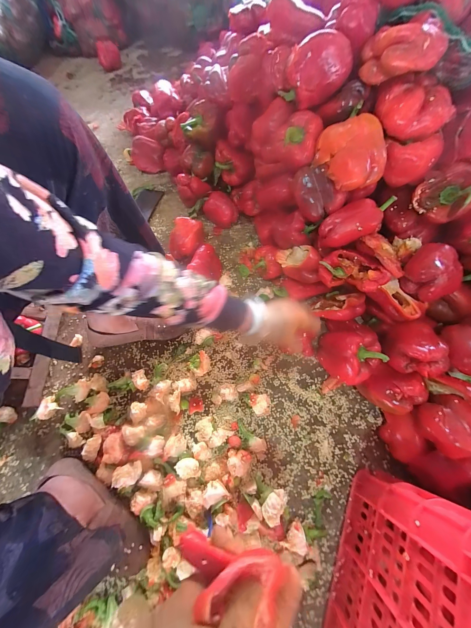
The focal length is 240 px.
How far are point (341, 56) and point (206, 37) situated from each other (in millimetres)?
1102

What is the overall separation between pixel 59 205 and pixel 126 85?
1.221 meters

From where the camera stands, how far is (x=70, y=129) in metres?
0.228

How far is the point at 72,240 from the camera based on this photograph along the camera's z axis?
203mm

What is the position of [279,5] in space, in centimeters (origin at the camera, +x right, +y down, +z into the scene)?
(9.1, -64.6, 49.2)

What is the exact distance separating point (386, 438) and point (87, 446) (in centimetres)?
59.9

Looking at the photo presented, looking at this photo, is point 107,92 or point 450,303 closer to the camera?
point 450,303

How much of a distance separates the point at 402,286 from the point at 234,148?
1.717 ft

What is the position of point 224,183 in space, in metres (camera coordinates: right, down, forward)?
(-0.033, -0.383, 0.689)

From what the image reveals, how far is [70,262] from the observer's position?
0.201 meters

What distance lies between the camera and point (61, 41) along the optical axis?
103.6 centimetres

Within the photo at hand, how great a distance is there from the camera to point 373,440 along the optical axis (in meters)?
0.484

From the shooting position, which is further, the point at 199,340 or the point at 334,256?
the point at 199,340

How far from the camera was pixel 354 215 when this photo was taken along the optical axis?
0.443m

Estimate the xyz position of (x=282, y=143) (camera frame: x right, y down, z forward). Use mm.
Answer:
(95, -346, 479)

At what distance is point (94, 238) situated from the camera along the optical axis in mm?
229

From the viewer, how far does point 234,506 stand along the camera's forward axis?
17.25 inches

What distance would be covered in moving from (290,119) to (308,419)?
0.630 m

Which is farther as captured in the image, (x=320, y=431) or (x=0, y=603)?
(x=320, y=431)

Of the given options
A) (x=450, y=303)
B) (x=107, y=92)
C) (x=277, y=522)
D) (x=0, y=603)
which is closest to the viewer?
(x=0, y=603)

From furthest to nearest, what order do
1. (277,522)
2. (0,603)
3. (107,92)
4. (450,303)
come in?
(107,92) > (450,303) > (277,522) > (0,603)

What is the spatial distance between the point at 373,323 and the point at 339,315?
0.108 metres

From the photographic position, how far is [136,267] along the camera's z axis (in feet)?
0.951
